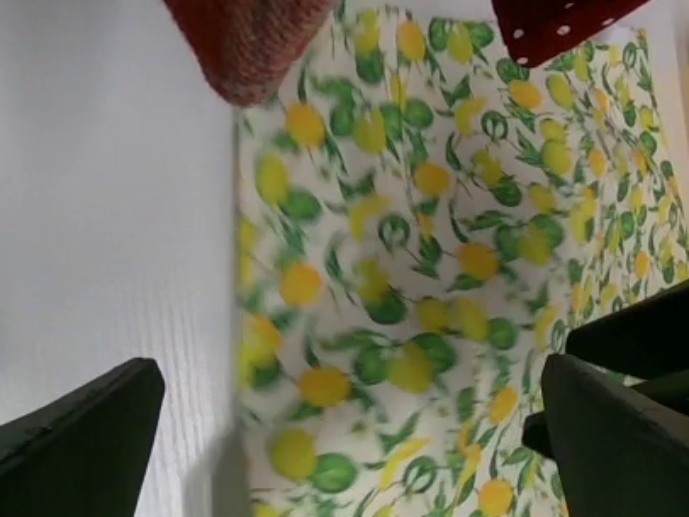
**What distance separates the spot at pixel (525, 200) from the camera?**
Around 403 mm

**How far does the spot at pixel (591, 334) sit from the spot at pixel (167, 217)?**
Around 204 mm

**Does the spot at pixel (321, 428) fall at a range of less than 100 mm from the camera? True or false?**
False

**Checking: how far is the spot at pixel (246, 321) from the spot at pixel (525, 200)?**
Around 198 mm

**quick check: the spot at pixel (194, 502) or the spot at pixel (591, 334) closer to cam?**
The spot at pixel (194, 502)

